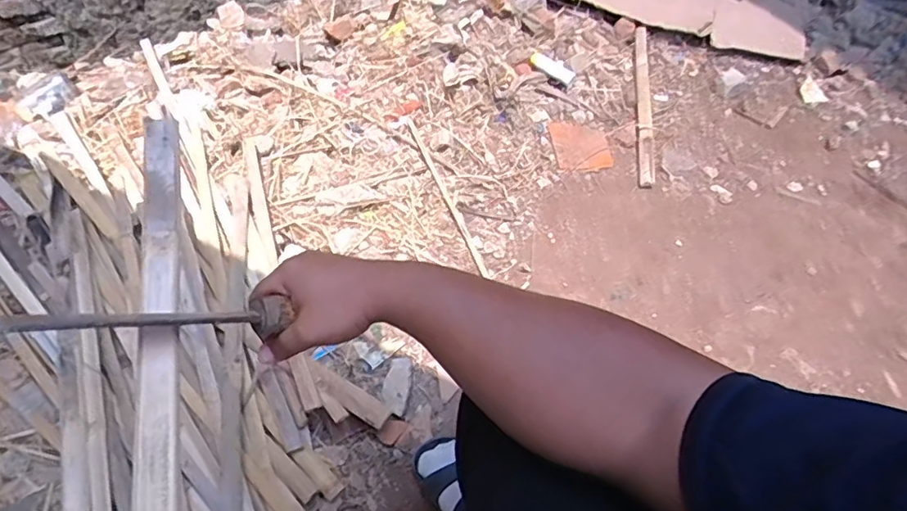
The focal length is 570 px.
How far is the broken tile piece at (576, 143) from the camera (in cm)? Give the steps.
Edges: (552, 146), (610, 146)
Physical size ≈ 13.1 cm
Apparent size = 610 - 552 = 58 px
Distance from the camera = focal length · physical size / apparent size = 570 · 13.1 / 58 = 128.7 cm
